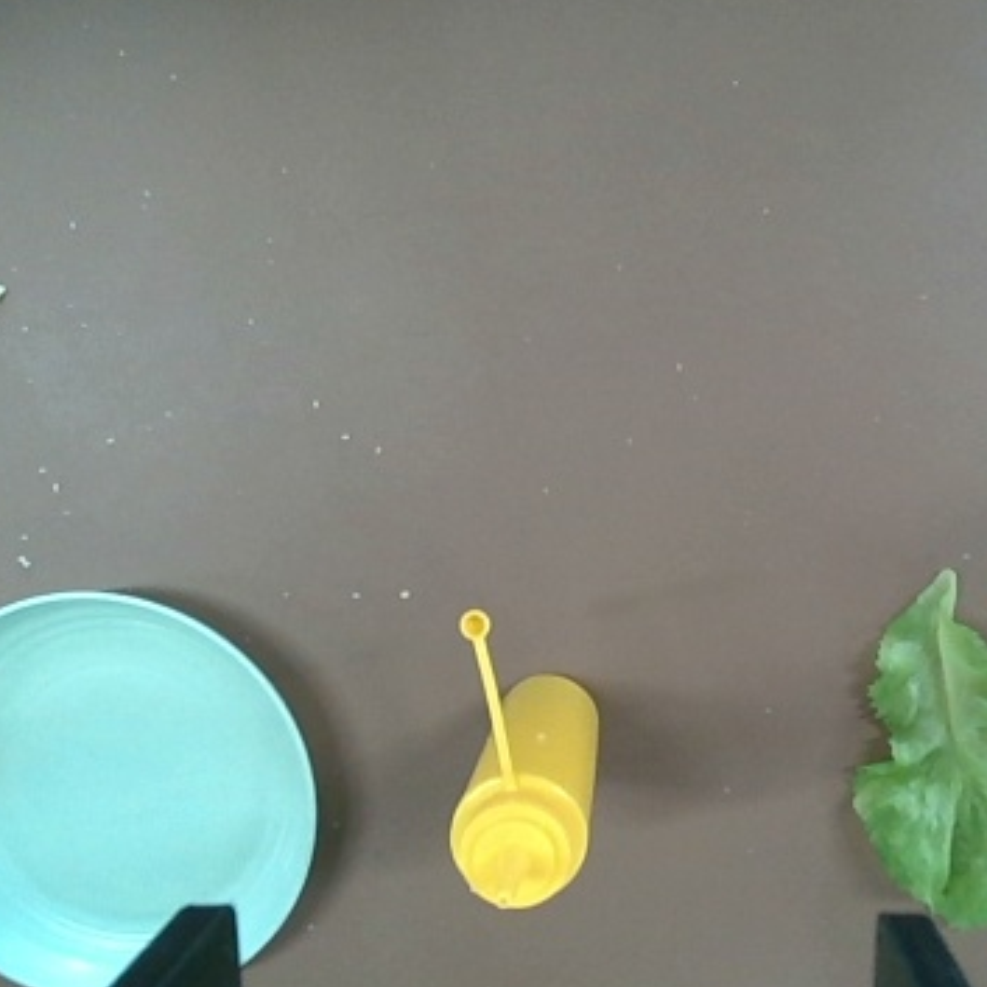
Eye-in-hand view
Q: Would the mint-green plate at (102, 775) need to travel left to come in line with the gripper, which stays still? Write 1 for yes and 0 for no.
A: 0
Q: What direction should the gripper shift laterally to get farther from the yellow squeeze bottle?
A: Right.
